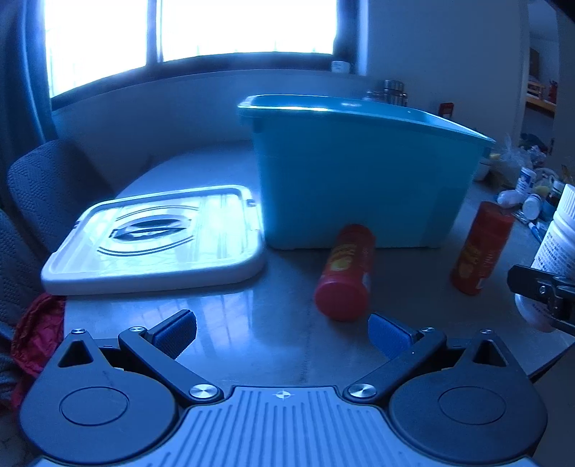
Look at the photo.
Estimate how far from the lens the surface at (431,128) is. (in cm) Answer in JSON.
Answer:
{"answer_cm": 21.9}
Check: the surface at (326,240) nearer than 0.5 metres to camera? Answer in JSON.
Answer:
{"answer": true}
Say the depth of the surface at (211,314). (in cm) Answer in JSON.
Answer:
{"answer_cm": 25.1}
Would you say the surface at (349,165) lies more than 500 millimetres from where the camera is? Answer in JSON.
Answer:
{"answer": false}
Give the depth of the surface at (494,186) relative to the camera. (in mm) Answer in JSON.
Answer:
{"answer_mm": 583}
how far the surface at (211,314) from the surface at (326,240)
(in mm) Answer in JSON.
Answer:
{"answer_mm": 159}
